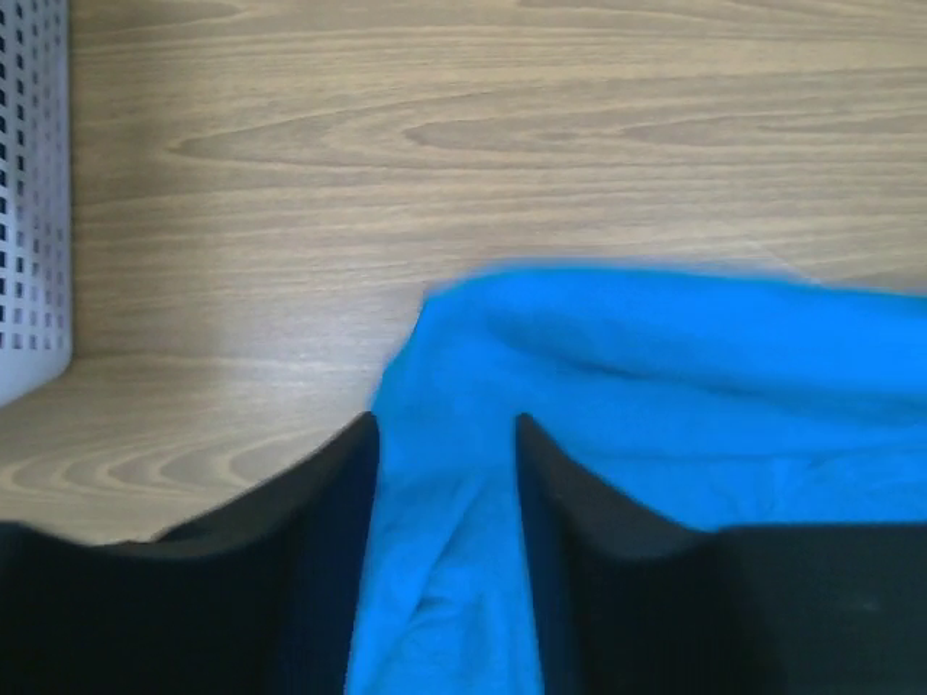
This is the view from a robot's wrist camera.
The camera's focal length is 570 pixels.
Left/right offset of the white basket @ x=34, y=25 with respect to the end effector? Use cm.
18.5 centimeters to the left
What distance is the blue cloth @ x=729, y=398 from the robot's fingertips? Use cm.
20.3 centimeters
how far do the fingers have to go forward to get to the white basket
Use cm.
19.0 centimeters
